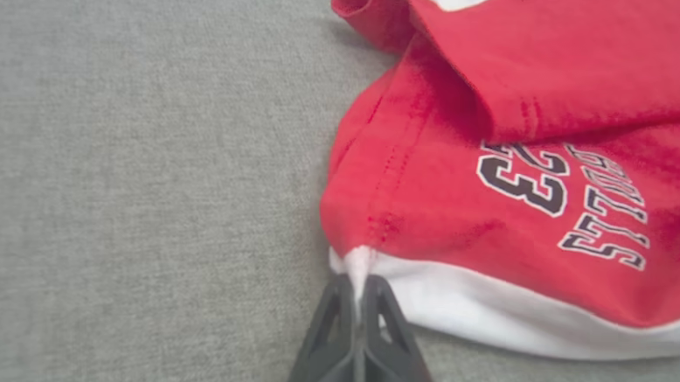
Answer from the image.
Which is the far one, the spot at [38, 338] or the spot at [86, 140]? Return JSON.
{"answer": "spot at [86, 140]"}

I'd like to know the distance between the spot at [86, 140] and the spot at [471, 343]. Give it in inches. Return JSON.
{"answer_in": 4.7}

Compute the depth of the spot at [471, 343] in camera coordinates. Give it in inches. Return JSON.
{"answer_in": 4.3}

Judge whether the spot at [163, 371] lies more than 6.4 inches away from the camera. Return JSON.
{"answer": false}

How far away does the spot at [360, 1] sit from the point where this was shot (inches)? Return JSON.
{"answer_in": 7.1}

